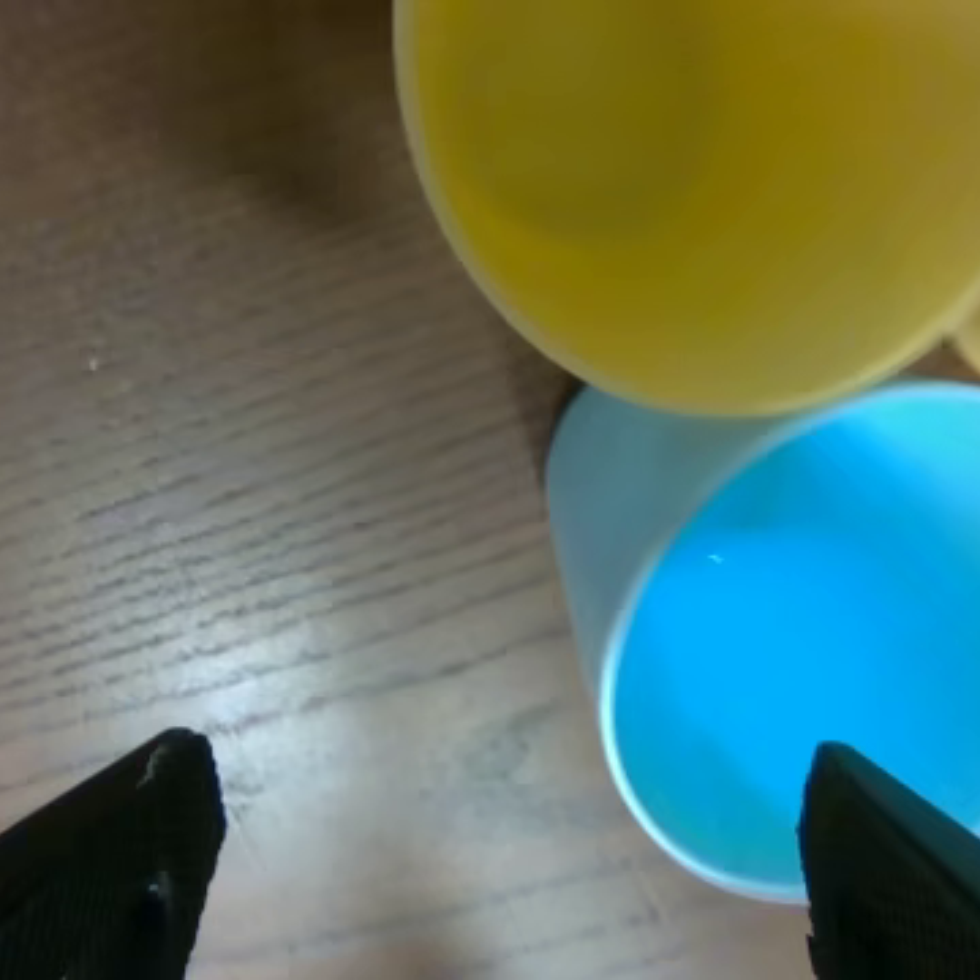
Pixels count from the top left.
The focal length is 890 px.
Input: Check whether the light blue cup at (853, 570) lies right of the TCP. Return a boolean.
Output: True
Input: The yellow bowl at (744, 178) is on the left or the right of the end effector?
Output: Right.
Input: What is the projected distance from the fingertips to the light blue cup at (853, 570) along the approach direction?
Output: 7.6 centimeters.
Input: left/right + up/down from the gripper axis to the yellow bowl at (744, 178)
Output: 4.2 centimeters right; 5.6 centimeters up.
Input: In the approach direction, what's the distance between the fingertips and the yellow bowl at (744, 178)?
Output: 8.8 centimeters.
